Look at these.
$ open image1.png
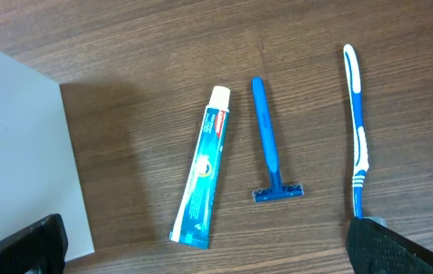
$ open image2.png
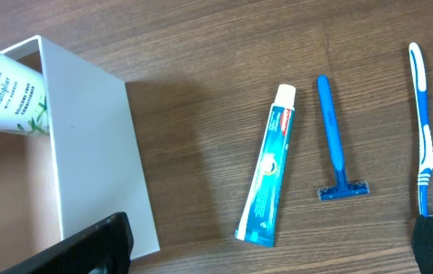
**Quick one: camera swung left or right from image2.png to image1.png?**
Right

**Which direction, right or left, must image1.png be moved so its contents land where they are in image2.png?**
Right

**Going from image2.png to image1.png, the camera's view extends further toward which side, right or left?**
Right

